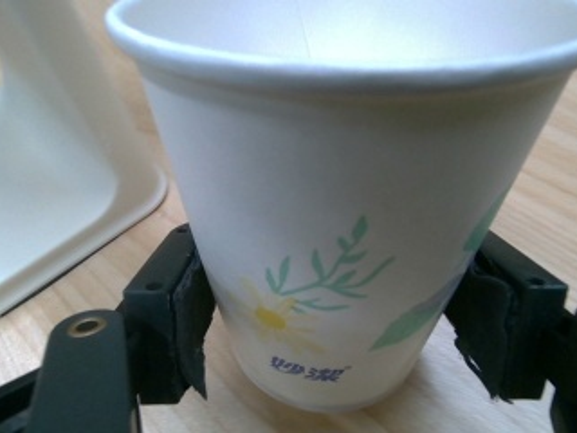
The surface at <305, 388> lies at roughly 8 cm from the camera.
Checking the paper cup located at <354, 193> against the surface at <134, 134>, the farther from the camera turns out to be the surface at <134, 134>.
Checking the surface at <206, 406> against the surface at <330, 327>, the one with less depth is the surface at <330, 327>.
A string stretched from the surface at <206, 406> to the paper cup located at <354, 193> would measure 9 cm.
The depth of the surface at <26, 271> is 13 cm.
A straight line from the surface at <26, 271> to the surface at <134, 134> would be 6 cm long.
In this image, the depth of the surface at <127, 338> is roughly 7 cm.
